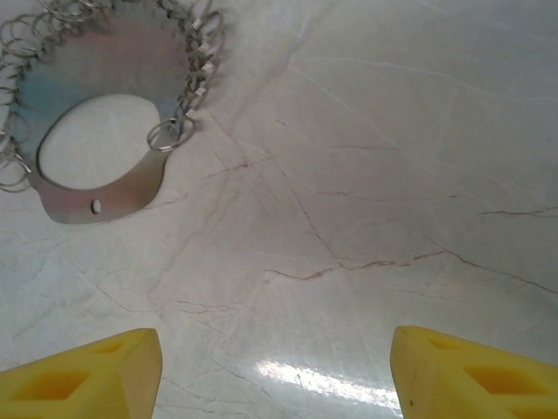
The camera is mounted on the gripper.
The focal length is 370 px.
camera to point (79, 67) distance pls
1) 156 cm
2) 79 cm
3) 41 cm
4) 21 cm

4

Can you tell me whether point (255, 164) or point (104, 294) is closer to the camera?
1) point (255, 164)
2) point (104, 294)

1

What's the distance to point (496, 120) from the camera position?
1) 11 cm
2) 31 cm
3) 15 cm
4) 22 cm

1

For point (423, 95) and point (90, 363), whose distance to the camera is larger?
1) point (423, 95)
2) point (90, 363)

1

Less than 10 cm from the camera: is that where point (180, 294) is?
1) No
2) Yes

1

